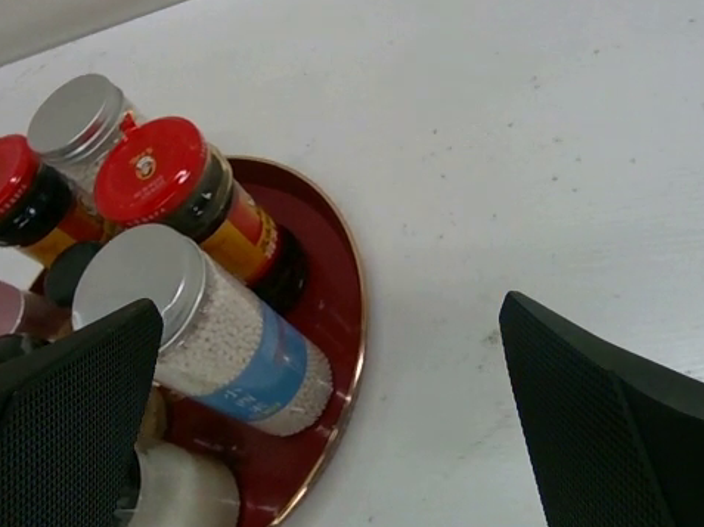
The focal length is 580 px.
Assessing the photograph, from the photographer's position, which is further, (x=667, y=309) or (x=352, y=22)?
(x=352, y=22)

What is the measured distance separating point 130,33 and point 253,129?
10.88 inches

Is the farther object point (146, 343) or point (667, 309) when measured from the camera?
point (667, 309)

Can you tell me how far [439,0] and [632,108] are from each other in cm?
19.7

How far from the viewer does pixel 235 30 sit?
56.9 cm

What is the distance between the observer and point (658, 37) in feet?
1.24

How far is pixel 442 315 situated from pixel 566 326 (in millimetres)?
230

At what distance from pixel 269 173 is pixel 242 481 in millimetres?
210

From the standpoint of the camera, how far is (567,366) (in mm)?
105

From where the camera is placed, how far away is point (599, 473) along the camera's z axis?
93mm

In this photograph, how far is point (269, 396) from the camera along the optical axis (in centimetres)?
29.1

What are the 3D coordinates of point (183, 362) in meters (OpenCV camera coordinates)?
(-0.070, 0.041, 0.242)

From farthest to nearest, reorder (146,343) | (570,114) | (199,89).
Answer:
(199,89)
(570,114)
(146,343)

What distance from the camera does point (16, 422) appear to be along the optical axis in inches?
3.35

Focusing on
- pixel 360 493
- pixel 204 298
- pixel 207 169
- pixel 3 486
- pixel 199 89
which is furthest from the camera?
pixel 199 89

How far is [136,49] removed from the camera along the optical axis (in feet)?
2.05

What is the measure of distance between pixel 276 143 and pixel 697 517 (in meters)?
0.43

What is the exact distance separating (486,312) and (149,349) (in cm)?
23.4

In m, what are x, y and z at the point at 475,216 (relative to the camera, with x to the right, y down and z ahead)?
(0.079, -0.030, 0.368)

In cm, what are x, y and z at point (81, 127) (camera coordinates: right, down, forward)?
(-14.5, -7.3, 30.5)

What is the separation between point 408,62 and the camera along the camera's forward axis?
1.490 feet

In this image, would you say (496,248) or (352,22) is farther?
(352,22)

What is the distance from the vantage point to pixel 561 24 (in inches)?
16.29
